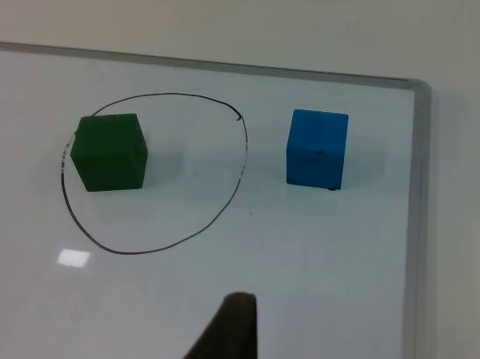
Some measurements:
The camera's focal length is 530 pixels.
> Can the hand, opened 4.9 centimetres, get around the green cube near <110, 151>?
Nope.
> Give me the depth of the green cube near <110, 151>. [centimeters]
44.8 centimetres.
> Set the gripper width for the blue cube near <316, 147>: how wide is it? [centimeters]
4.8 centimetres.
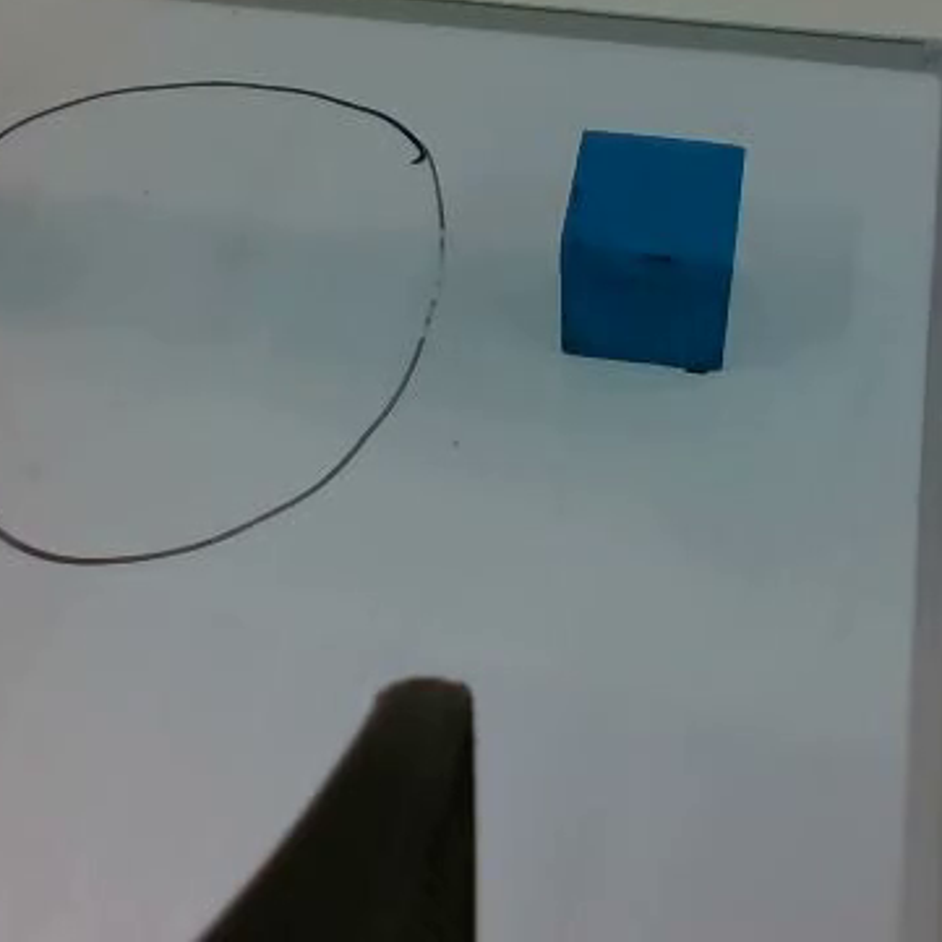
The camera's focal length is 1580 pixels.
> Give me the depth of the blue cube. [centimeters]
43.9 centimetres.
